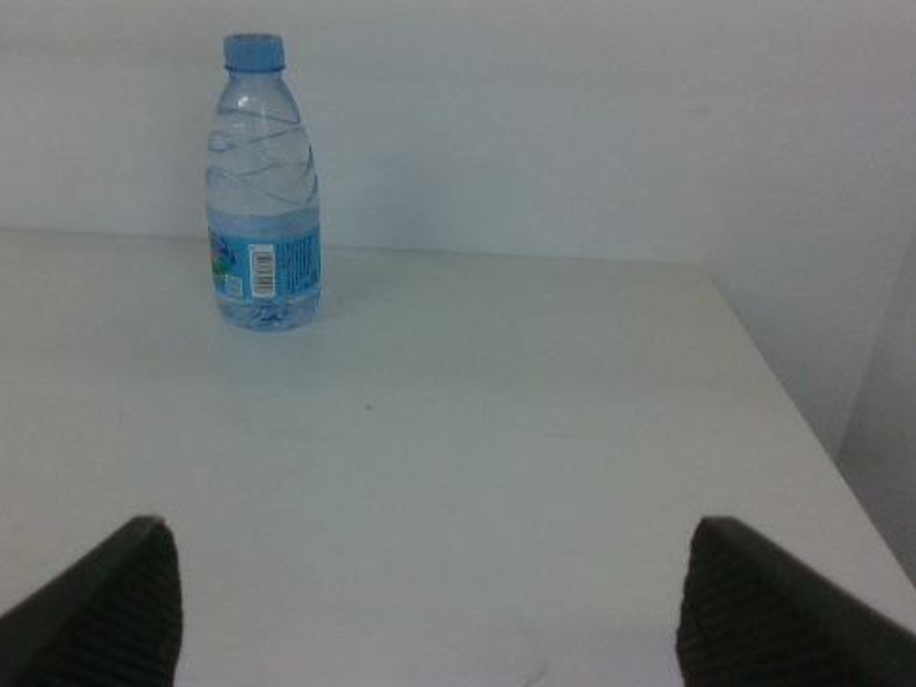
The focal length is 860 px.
Q: Hey, is the hand aimed at the bottle to within about 4.1 cm?
A: No.
Q: Tell me the along-axis distance from the gripper's tips to the bottle. Measure in cm.
A: 38.3 cm.
